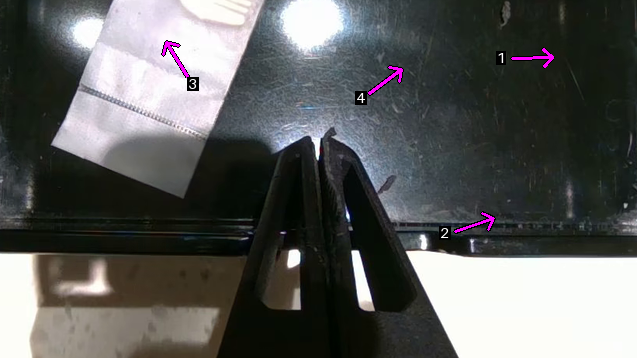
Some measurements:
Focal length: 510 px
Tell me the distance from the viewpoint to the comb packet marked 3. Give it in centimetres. Somewhere near 14.3 cm.
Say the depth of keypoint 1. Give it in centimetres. Estimated at 15.7 cm.
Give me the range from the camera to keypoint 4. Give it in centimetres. 15.1 cm.
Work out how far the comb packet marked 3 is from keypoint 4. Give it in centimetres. The distance is about 6.9 cm.
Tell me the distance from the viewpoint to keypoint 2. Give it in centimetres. Depth: 15.2 cm.
